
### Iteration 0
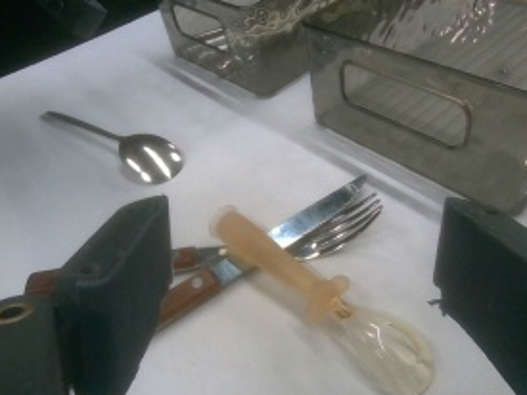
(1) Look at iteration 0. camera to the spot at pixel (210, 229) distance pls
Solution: About 25.4 centimeters

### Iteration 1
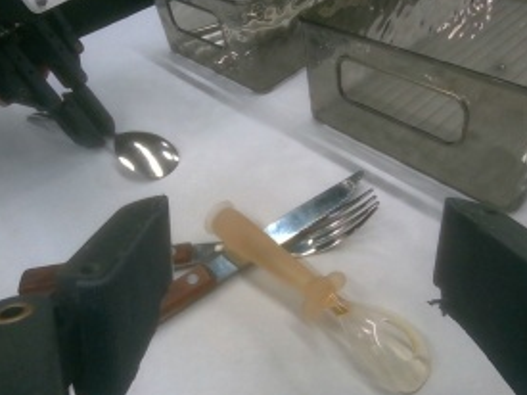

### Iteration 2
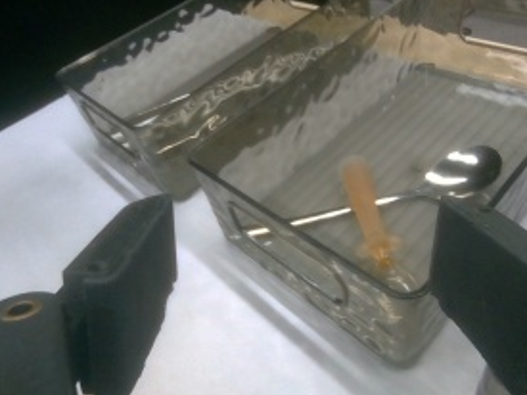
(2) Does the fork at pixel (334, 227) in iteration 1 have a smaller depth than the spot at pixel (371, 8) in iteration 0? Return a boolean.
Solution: True
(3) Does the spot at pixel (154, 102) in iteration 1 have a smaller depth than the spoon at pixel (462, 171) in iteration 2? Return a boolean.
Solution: False
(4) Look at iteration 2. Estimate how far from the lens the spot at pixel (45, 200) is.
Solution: About 36.9 centimeters
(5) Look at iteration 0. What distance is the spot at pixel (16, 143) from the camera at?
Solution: About 36.1 centimeters
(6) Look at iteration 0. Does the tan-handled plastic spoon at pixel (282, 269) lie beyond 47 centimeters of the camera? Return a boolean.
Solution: False
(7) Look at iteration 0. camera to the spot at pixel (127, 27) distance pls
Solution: About 50.1 centimeters
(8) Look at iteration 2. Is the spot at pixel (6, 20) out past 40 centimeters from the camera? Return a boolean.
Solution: True
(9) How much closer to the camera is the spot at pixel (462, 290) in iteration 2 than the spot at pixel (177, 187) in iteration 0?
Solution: 20.1 centimeters
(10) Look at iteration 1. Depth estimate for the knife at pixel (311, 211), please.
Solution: About 23.5 centimeters
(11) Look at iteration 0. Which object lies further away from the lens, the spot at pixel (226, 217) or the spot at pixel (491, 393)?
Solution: The spot at pixel (226, 217)
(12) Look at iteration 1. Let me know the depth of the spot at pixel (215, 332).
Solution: About 20.2 centimeters
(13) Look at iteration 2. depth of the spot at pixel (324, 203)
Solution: About 29.6 centimeters
